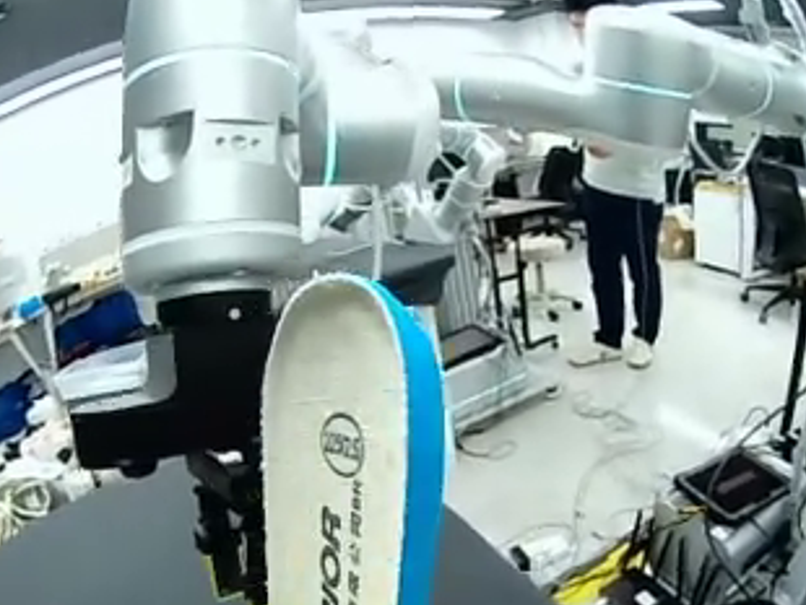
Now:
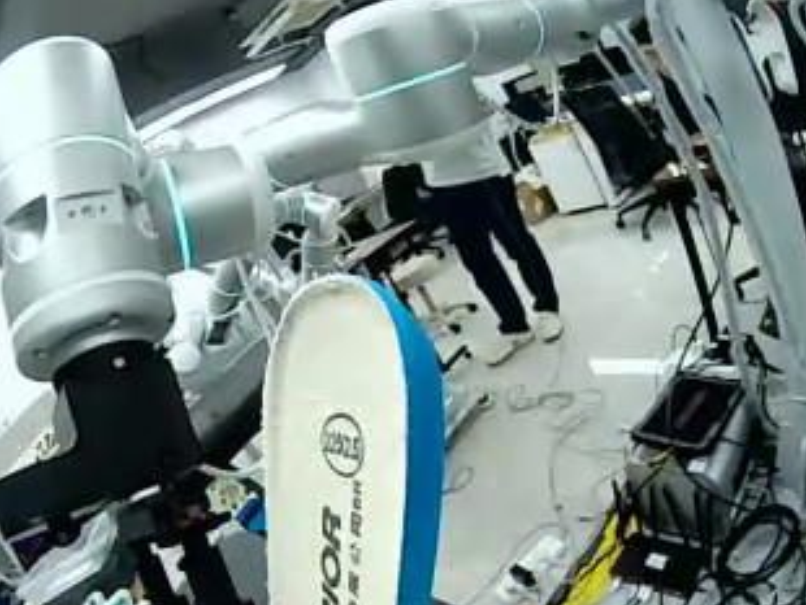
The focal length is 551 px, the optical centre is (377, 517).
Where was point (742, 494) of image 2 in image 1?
[746, 578]
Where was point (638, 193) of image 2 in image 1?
[774, 278]
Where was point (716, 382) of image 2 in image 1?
[768, 471]
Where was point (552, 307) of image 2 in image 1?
[649, 338]
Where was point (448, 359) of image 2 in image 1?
[534, 342]
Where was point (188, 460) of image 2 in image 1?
moved
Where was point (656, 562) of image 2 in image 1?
[645, 600]
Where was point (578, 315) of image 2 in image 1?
[669, 356]
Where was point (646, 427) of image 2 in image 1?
[690, 478]
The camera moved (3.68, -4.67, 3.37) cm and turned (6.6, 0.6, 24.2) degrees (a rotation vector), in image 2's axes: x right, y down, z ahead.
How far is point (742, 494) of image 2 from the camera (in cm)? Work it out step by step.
In image 1: (746, 578)
Lens distortion: too large to triangulate
Depth ≈ 102.1 cm
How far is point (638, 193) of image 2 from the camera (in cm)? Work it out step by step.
In image 1: (774, 278)
Lens distortion: too large to triangulate
Depth ≈ 286.3 cm
